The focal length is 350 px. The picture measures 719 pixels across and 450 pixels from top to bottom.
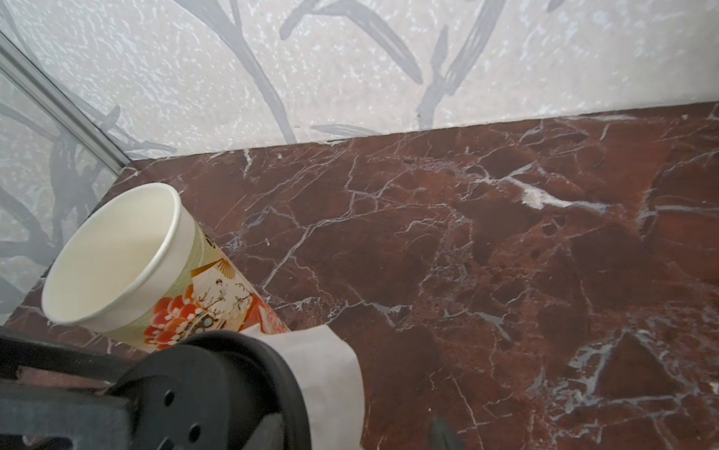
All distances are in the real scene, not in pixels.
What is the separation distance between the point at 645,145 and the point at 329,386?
13.85 inches

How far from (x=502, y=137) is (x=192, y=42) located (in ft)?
1.303

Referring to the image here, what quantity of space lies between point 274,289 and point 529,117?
31.8 centimetres

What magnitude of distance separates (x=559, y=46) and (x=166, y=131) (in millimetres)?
580

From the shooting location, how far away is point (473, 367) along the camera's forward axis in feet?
0.855

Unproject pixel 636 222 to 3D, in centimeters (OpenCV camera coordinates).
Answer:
(21.7, -0.1, 28.3)

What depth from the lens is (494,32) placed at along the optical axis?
35.9 centimetres

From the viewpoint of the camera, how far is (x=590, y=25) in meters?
0.335

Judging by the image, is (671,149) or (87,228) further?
(671,149)

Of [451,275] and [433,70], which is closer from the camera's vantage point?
[451,275]

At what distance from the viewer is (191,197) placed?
517mm

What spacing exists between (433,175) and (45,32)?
578 millimetres

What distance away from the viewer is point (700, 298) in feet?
0.787

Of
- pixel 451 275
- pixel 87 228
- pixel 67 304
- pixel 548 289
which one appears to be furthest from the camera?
pixel 451 275

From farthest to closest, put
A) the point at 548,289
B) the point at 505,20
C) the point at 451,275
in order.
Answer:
the point at 505,20, the point at 451,275, the point at 548,289

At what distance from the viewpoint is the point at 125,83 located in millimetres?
538

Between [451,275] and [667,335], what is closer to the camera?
[667,335]

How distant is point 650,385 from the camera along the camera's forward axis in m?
0.222

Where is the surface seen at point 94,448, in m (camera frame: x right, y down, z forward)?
(-0.079, 0.062, 0.103)

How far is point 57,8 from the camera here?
0.464 m

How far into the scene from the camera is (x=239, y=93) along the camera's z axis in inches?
19.67

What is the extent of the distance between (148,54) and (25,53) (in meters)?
0.233

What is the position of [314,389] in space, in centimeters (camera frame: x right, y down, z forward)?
(-1.4, 4.8, 11.1)
